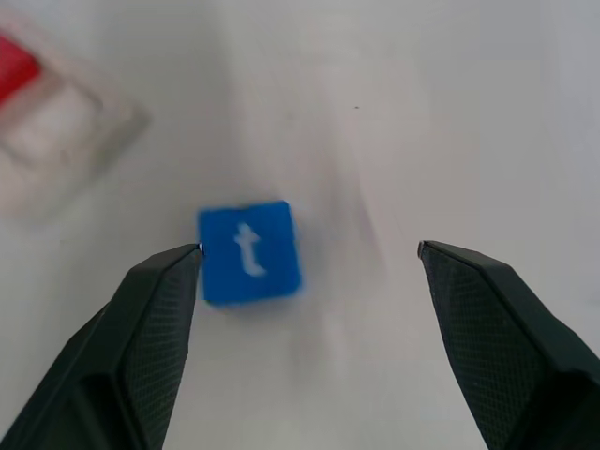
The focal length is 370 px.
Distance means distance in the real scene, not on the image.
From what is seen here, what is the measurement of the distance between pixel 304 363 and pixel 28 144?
5.42 inches

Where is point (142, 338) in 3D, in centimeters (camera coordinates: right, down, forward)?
(-2.6, 2.0, 6.3)

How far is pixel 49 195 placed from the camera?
0.14 m

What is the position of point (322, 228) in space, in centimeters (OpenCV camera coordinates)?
(1.1, 0.2, 15.5)

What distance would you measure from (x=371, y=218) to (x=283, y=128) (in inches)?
2.16

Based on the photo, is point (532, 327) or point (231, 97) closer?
point (532, 327)

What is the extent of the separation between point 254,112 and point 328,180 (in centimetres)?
4.4

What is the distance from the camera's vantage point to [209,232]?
0.419 ft

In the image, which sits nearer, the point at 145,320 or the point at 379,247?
the point at 145,320

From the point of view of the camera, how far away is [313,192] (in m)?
0.16

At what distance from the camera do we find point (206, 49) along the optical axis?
0.17 metres

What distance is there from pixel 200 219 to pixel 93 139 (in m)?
0.06

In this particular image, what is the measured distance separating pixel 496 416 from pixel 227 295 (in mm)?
81

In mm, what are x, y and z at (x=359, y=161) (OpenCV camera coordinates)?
(28, -28, 162)

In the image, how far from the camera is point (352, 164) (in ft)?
0.53

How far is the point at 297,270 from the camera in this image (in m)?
0.12

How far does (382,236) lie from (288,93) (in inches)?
3.01

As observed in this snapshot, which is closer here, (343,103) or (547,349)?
(547,349)

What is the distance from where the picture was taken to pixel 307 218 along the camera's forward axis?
0.511ft

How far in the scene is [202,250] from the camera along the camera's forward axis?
0.390 feet

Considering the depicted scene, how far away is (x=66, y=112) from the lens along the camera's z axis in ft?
0.50
